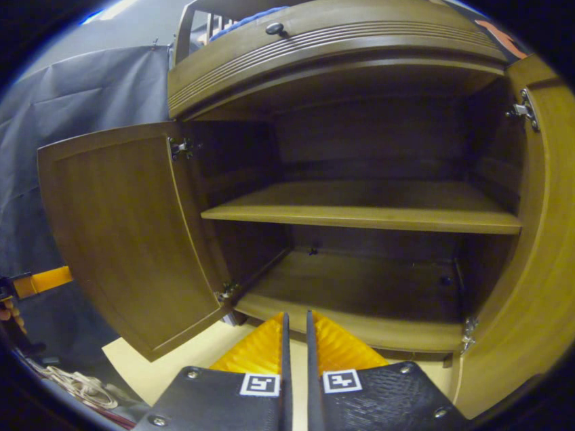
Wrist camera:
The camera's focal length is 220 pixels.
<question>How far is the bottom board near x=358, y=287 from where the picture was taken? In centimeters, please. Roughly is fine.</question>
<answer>Close to 48cm.</answer>
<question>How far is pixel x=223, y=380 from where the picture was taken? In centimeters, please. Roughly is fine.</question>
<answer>Close to 6cm.</answer>
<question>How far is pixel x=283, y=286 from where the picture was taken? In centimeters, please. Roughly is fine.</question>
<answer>Close to 51cm.</answer>
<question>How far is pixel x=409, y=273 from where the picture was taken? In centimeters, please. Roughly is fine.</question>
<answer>Close to 49cm.</answer>
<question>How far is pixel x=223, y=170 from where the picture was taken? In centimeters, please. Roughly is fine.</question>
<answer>Close to 42cm.</answer>
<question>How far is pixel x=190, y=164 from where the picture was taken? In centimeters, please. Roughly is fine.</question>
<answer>Close to 36cm.</answer>
